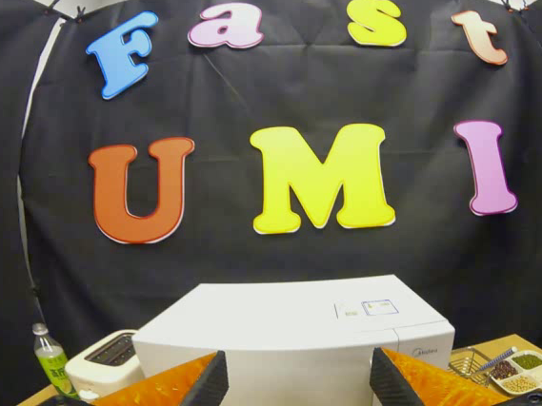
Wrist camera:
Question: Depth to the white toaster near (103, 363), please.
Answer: About 35.6 cm.

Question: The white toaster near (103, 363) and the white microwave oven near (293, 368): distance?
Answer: The distance is about 30.8 cm.

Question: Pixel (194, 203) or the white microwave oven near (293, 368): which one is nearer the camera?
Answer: Going with the white microwave oven near (293, 368).

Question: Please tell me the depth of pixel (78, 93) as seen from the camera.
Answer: Around 73.8 cm.

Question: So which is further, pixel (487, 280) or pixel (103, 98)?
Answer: Pixel (103, 98) is deeper.

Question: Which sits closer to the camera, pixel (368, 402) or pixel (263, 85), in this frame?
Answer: I'd say pixel (368, 402).

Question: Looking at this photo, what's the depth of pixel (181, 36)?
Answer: Pixel (181, 36) sits about 76.0 cm away.

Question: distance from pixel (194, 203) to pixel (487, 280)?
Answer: The distance is about 79.2 cm.

